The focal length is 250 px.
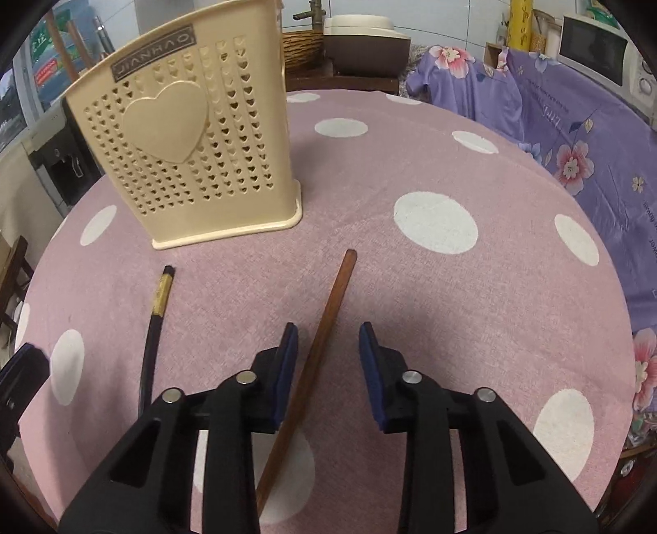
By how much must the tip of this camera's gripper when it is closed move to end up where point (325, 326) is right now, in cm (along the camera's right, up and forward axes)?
(-0.3, 0.4, 0.3)

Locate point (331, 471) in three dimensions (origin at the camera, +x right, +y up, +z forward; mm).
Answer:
(2, -95, 88)

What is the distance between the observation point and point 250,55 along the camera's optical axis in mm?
84

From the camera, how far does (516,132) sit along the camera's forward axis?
557 millimetres

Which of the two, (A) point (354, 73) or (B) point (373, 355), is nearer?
(B) point (373, 355)

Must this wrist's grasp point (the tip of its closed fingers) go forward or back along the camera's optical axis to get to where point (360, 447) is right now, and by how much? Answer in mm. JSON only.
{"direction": "back", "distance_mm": 34}

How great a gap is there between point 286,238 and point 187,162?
0.087 metres

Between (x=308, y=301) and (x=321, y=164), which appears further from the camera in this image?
(x=321, y=164)

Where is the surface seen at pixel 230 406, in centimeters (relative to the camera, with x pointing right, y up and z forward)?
(-2.9, -4.2, 6.3)

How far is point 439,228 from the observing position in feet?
0.577

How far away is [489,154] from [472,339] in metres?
0.259

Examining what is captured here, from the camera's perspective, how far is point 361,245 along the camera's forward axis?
16.9cm

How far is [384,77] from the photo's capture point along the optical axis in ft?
1.725

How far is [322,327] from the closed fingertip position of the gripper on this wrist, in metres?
0.006

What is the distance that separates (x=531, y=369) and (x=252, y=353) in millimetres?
165

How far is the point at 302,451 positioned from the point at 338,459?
0.017m

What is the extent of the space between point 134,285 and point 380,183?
22.6cm

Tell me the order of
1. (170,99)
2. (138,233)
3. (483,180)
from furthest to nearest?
1. (483,180)
2. (138,233)
3. (170,99)

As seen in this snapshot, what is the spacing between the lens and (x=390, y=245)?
0.168 meters

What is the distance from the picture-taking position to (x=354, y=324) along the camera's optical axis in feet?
0.443

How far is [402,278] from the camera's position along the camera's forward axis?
0.496 ft

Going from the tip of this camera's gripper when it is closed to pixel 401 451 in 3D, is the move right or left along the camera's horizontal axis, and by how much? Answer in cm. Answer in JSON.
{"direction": "right", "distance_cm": 3.4}

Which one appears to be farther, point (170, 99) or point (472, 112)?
point (472, 112)

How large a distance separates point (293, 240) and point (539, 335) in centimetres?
18.4

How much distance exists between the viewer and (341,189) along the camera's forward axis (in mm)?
209

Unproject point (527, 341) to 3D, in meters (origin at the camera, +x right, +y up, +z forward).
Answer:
(0.125, -0.048, 0.116)

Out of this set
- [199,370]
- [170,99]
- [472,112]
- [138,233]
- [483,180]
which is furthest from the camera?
[472,112]
